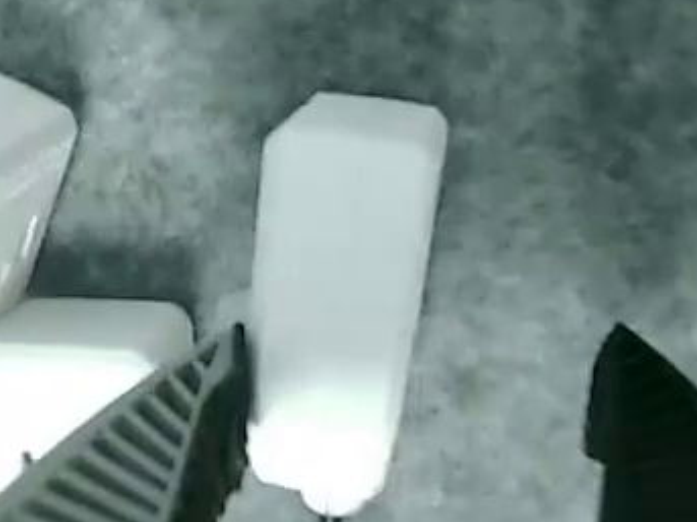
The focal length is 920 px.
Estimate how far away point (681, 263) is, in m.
0.146
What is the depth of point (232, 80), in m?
0.147
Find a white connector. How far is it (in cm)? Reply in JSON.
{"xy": [57, 360], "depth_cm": 14.4}
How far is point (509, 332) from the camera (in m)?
0.152
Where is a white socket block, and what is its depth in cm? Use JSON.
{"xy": [352, 163], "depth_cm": 11.9}
